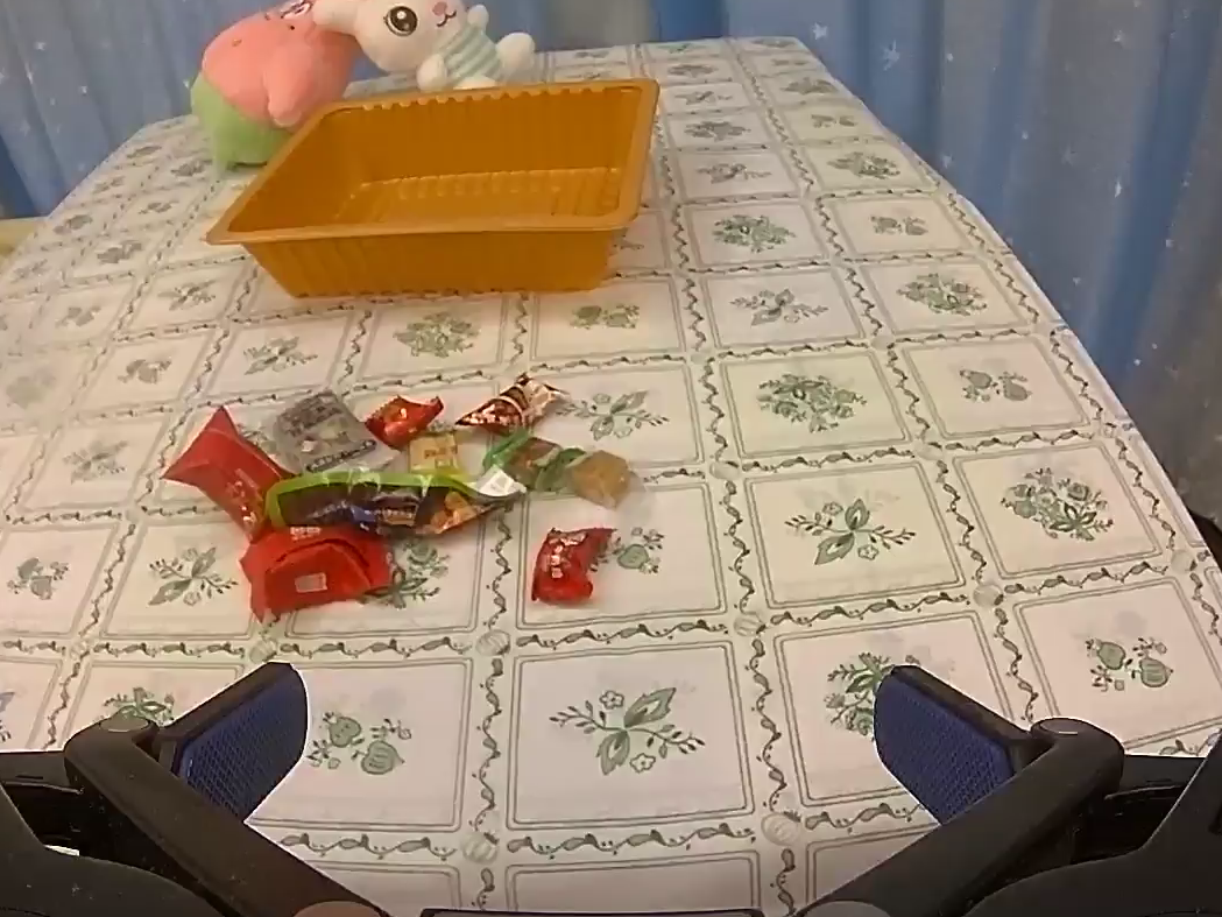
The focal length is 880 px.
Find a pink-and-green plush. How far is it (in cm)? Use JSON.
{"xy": [273, 70], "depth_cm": 65.9}
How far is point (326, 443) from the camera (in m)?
0.40
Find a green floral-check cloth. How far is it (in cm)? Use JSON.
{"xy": [881, 459], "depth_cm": 39.2}
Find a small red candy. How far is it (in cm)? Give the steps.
Position in the image: (564, 564)
Edges: (563, 603), (576, 531)
Size in the image = sqrt((576 - 563)^2 + (603 - 531)^2) = 73 px
Actual size: about 3.0 cm
Distance from the camera = focal length * actual size / size in the image = 880 * 3.0 / 73 = 36.2 cm
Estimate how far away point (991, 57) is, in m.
0.86
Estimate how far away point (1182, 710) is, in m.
0.27
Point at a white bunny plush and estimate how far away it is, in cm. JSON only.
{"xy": [415, 28], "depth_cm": 68.7}
